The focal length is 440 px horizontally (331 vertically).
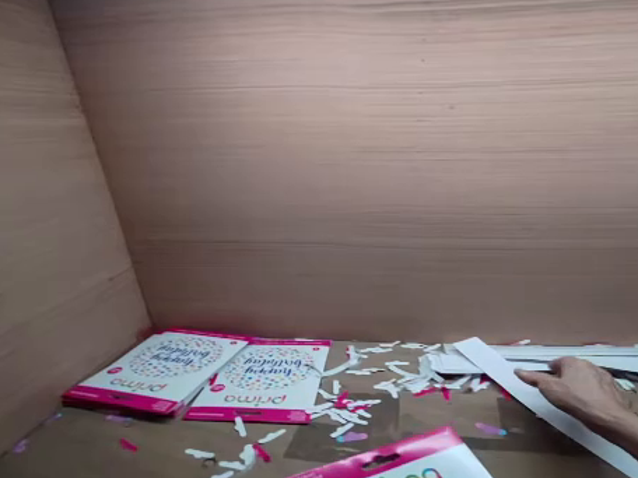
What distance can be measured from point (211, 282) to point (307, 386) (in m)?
0.239

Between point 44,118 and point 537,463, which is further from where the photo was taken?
point 44,118

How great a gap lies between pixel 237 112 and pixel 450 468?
49.7cm

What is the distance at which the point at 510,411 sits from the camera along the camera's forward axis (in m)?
0.442

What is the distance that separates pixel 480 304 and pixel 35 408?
55.3 centimetres

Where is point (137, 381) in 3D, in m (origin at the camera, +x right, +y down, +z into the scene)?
(-0.215, 0.226, 0.512)

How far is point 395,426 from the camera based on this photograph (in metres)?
0.427

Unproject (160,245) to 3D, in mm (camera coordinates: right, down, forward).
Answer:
(-212, 16, 617)

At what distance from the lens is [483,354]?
53.7 centimetres

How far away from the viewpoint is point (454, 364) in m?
0.527

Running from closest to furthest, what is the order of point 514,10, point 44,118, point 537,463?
1. point 537,463
2. point 514,10
3. point 44,118

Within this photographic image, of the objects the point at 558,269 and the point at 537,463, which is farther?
the point at 558,269

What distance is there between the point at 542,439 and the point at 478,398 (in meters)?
0.087

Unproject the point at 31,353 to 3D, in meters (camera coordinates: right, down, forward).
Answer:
(-0.300, 0.161, 0.466)

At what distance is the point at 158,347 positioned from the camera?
607 mm

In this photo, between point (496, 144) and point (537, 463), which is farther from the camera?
point (496, 144)

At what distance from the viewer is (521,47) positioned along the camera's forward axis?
460 mm

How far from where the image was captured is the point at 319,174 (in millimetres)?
534

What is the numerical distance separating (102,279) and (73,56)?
0.327 meters

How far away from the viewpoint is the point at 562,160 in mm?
492

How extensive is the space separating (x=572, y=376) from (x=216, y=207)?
0.463 m

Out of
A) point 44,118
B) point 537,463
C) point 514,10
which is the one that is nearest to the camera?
point 537,463

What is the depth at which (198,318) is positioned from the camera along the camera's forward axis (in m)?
0.661
